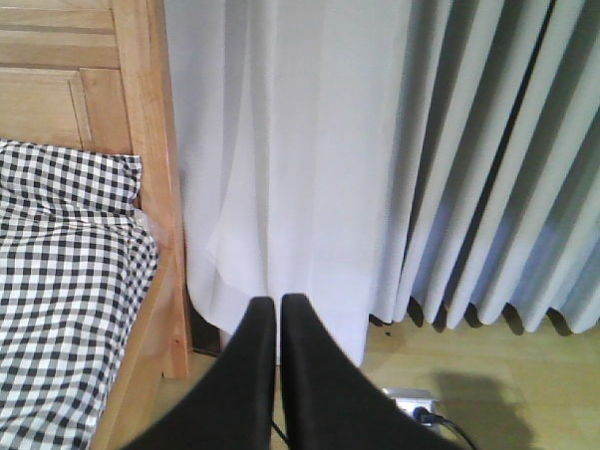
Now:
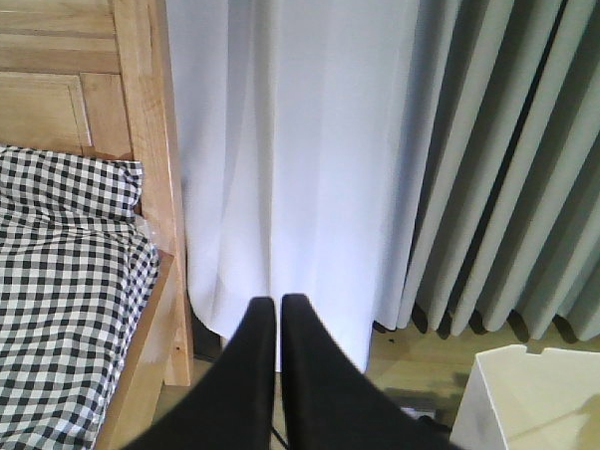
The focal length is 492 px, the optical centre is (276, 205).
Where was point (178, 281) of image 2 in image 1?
[177, 274]
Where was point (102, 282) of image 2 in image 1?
[102, 273]
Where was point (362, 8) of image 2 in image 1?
[357, 4]
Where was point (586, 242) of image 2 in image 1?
[579, 235]
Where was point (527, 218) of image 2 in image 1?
[521, 212]
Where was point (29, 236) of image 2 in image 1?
[30, 228]
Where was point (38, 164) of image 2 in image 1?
[39, 159]
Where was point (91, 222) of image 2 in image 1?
[91, 215]
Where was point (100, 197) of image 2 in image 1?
[99, 191]
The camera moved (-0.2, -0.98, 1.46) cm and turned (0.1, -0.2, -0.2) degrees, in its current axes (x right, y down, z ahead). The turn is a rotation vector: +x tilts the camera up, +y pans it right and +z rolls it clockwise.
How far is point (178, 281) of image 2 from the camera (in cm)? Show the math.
Same point in image 1: (177, 274)
Lens distortion: small
Corrected for the turn = (177, 274) rotated by (-0.1, 0.2, 0.2) degrees = (179, 274)
Disparity in y = 274 − 281 = -7 px, too small to triangulate
Depth ≈ 97.9 cm
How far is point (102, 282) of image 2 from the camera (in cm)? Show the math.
Same point in image 1: (102, 273)
Lens distortion: small
Corrected for the turn = (102, 273) rotated by (-0.1, 0.2, 0.2) degrees = (104, 273)
Disparity in y = 273 − 282 = -9 px, too small to triangulate
Depth ≈ 67.8 cm
